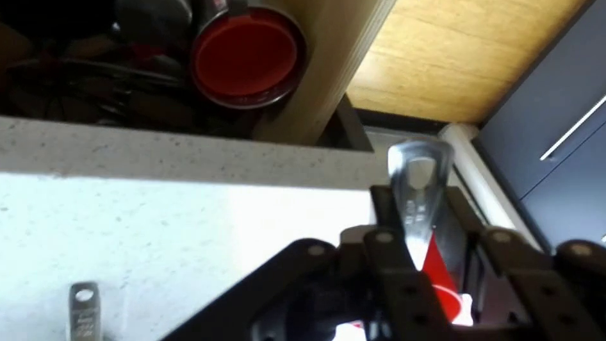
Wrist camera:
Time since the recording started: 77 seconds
<question>how far apart the point at x=88, y=275 and the point at x=158, y=190
Report lengths in centimetres. Format: JSON</question>
<answer>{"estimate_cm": 8.6}</answer>
<question>I want to know how far the point at x=578, y=38 is from the red-bottomed cup at x=247, y=58. Report lengths in centimetres. Format: JSON</question>
<answer>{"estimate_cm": 135.1}</answer>
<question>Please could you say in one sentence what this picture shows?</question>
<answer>A black robot gripper holds a shiny metal item with a hole in its end near a pale speckled surface, with a round red item in a dark space behind and grey cabinetry to the right.</answer>
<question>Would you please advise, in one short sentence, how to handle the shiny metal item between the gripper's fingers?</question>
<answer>Grip it firmly by its flat end so it doesn't slip.</answer>
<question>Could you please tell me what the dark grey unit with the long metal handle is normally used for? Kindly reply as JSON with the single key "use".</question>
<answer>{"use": "storing household items"}</answer>
<question>Which is farther out, the point at x=88, y=275 or the red-bottomed cup at x=247, y=58? Format: JSON</question>
<answer>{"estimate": "red-bottomed cup at x=247, y=58"}</answer>
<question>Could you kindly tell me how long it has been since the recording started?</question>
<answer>77 seconds</answer>
